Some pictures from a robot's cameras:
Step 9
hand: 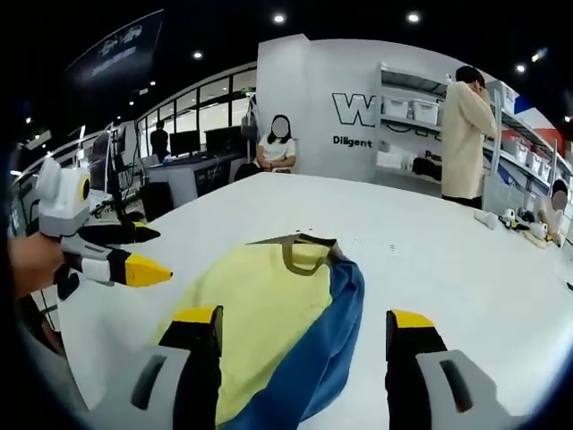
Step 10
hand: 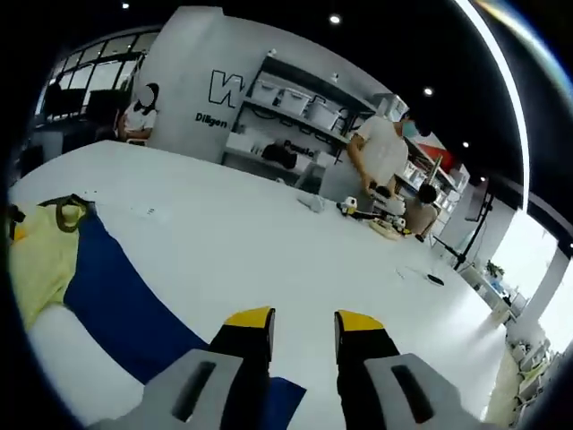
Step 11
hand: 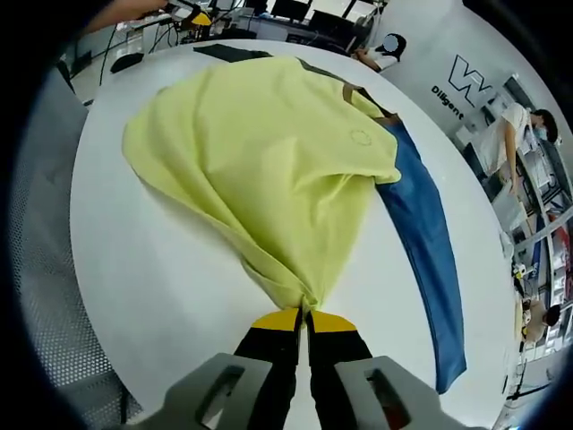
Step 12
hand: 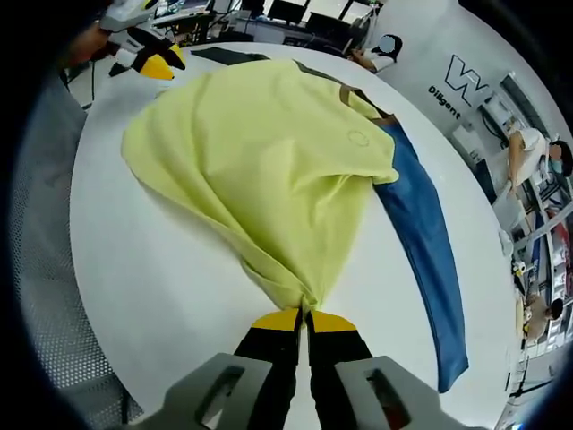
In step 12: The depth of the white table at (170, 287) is 10.1 centimetres.
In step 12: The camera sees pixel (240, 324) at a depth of 10.7 centimetres.
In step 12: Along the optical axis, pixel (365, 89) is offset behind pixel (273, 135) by 27.9 centimetres.
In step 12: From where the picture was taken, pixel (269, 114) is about 18.9 centimetres away.
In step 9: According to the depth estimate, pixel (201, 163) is 186.8 centimetres from the camera.
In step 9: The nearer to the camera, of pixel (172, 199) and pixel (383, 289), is pixel (383, 289).
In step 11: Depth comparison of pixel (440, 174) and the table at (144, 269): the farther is pixel (440, 174).
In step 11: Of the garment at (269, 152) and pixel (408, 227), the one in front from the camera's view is the garment at (269, 152).
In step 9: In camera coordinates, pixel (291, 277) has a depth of 30.8 centimetres.
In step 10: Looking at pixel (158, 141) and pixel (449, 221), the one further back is pixel (449, 221).
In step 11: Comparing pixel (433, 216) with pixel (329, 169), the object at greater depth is pixel (433, 216).
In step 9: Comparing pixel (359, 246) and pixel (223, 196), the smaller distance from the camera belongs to pixel (359, 246).
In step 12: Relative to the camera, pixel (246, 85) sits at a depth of 19.5 centimetres.
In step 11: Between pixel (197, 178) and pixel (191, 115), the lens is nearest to pixel (197, 178).
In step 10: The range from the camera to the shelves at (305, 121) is 175.3 centimetres.
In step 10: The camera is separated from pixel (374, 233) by 86.4 centimetres.
